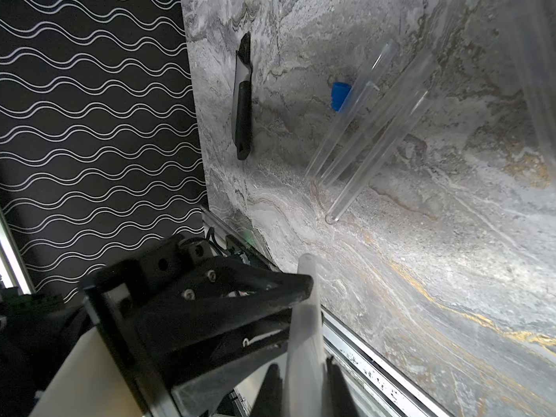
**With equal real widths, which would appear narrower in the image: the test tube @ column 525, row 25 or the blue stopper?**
the blue stopper

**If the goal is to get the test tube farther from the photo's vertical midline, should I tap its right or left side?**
left

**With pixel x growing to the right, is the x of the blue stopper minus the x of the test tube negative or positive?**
negative

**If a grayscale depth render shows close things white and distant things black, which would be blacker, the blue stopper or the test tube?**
the blue stopper

